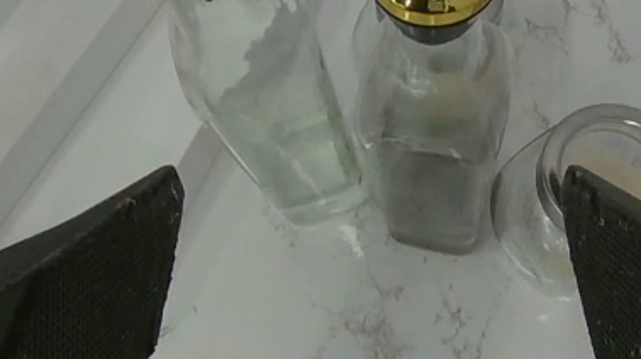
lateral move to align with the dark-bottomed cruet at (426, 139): Right: 2 cm
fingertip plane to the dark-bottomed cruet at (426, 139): 6 cm
